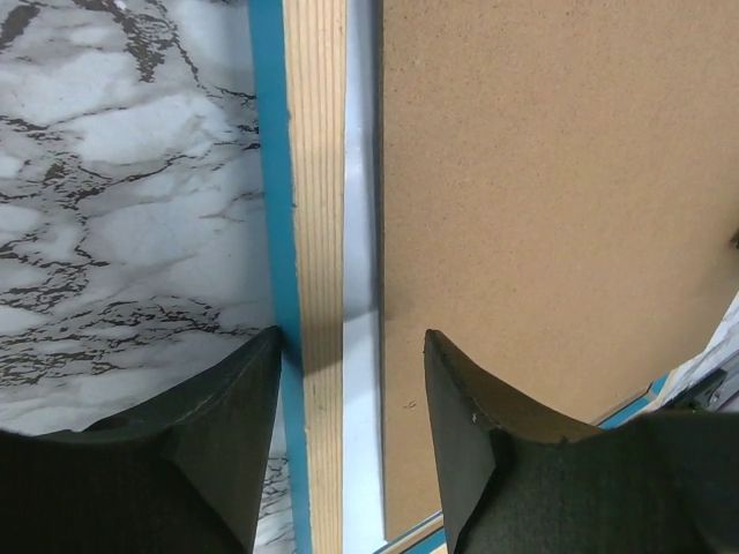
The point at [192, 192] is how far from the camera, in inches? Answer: Approx. 4.6 inches.
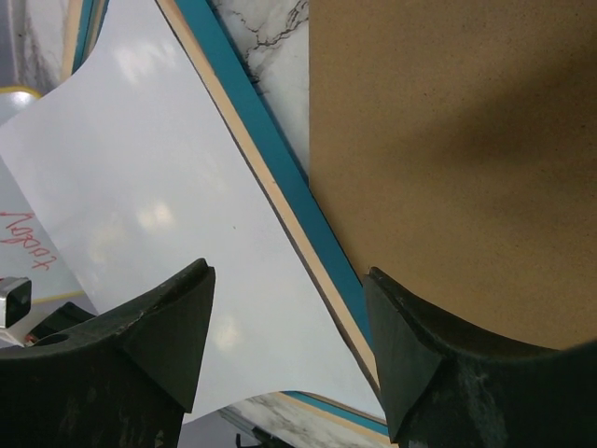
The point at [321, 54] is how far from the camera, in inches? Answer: Approx. 7.2 inches.
